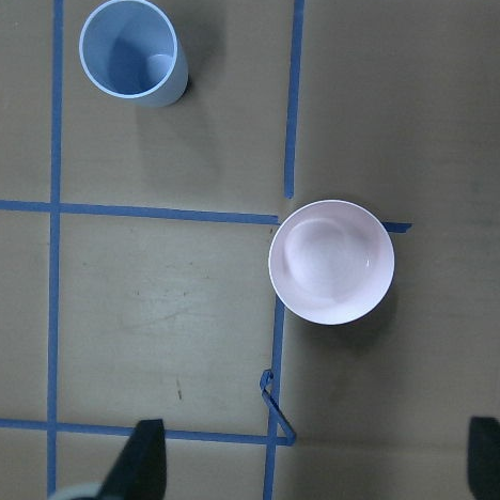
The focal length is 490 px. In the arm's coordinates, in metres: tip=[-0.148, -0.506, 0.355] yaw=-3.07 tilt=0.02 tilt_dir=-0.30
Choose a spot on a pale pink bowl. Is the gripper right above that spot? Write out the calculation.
Pale pink bowl: pixel (332, 261)
Where the gripper would land: (298, 267)
Offset right in the picture: about 0.035 m
Offset up in the picture: about 0.005 m
Picture right, in the arm's axes = (cos(yaw), sin(yaw)) = (cos(-3.07), sin(-3.07)) = (-0.997, -0.072)
Picture up, in the arm's axes = (-sin(yaw), cos(yaw)) = (0.072, -0.997)
Move = offset right * picture right + offset up * picture up = 0.035 * (-0.997, -0.072) + 0.005 * (0.072, -0.997) = (-0.035, -0.008) m
New position = tip + move = (-0.148, -0.506) + (-0.035, -0.008) = (-0.183, -0.514) m
Distance to move = sqrt((-0.035)^2 + (-0.008)^2) = 0.036 m
Lined up (within 0.02 m)? 0.036 >= 0.02, so no
